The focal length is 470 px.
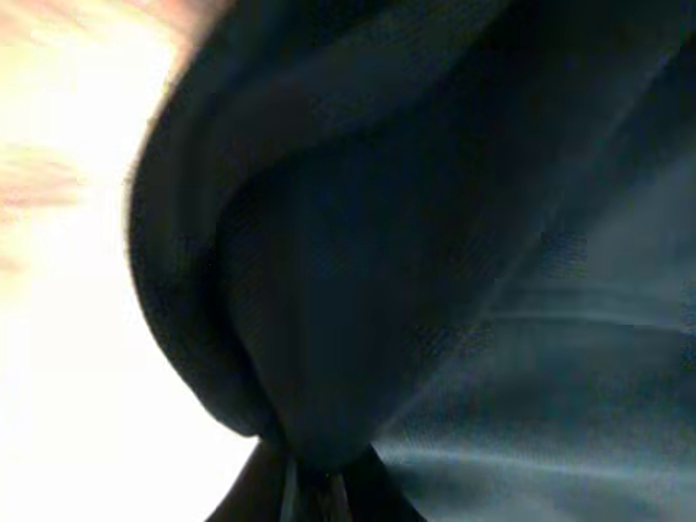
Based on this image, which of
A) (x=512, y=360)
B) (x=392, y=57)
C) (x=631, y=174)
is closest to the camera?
(x=392, y=57)

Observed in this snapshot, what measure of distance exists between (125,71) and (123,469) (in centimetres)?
12.3

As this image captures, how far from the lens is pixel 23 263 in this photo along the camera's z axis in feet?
0.37

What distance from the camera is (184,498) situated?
15.5 centimetres

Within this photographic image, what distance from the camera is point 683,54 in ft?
0.32

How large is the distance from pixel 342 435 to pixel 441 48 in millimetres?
73

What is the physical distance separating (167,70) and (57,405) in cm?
10.5

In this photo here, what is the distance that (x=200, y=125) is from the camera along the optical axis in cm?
9.4

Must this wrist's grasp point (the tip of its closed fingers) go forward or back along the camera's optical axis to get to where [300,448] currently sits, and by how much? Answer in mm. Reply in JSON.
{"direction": "back", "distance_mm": 21}

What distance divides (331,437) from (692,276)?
0.338ft

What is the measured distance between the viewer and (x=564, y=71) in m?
0.10

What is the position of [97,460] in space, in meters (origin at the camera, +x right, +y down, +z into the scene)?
(-0.081, 0.064, 0.145)

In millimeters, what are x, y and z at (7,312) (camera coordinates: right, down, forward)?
(-92, 14, 119)

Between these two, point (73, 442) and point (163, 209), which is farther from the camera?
point (73, 442)

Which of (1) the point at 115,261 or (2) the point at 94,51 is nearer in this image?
(2) the point at 94,51

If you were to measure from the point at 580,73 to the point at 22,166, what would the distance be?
0.399ft

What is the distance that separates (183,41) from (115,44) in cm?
1.5

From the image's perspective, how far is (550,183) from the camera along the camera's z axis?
0.11 metres

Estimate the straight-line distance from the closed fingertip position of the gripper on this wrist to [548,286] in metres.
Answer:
0.07

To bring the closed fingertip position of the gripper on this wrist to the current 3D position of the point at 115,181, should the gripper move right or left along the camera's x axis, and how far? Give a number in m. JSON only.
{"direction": "left", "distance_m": 0.045}

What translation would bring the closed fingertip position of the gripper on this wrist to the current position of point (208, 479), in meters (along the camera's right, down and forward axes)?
(-0.038, 0.038, 0.056)

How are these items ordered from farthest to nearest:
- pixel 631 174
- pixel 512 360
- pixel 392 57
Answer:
pixel 512 360 > pixel 631 174 > pixel 392 57

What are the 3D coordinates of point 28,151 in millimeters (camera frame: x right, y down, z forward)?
(-72, -25, 100)

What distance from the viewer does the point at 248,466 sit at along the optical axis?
0.07 m

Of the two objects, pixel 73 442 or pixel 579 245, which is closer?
pixel 579 245

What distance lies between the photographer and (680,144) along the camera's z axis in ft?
0.35

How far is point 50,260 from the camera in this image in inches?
4.43
